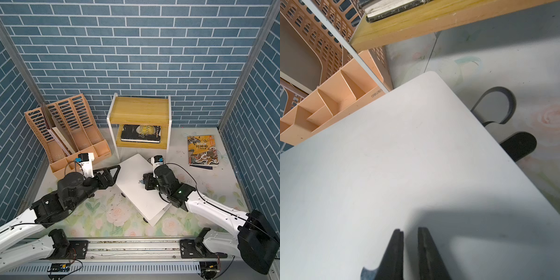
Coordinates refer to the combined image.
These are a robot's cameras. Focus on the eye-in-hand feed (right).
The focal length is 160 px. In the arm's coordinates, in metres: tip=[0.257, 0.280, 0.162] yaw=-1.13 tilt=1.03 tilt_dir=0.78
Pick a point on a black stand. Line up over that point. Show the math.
Black stand: pixel (518, 145)
Spot straight below the gripper: (414, 234)
Gap right in the image: about 0.092 m
Gap up in the image: about 0.103 m
Image right, in the arm's axes = (cos(yaw), sin(yaw)) = (cos(-1.13), sin(-1.13)) = (0.427, -0.904)
Image up, in the arm's axes = (-sin(yaw), cos(yaw)) = (0.904, 0.427)
Move = gap right * image right + gap up * image up = 0.092 * (0.427, -0.904) + 0.103 * (0.904, 0.427) = (0.132, -0.039) m
Goal = tip + move = (0.257, 0.280) + (0.132, -0.039) = (0.389, 0.241) m
Distance to move = sqrt(0.132^2 + (-0.039)^2) = 0.138 m
Lined up to begin with (within 0.02 m)? 0.138 >= 0.02, so no
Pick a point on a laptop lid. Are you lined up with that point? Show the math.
Laptop lid: pixel (375, 175)
Spot straight below the gripper: (414, 234)
Gap right in the image: about -0.037 m
Gap up in the image: about 0.043 m
Image right, in the arm's axes = (cos(yaw), sin(yaw)) = (cos(-1.13), sin(-1.13)) = (0.427, -0.904)
Image up, in the arm's axes = (-sin(yaw), cos(yaw)) = (0.904, 0.427)
Move = gap right * image right + gap up * image up = -0.037 * (0.427, -0.904) + 0.043 * (0.904, 0.427) = (0.023, 0.052) m
Goal = tip + move = (0.257, 0.280) + (0.023, 0.052) = (0.280, 0.332) m
Distance to move = sqrt(0.023^2 + 0.052^2) = 0.057 m
Lined up (within 0.02 m)? 0.057 >= 0.02, so no
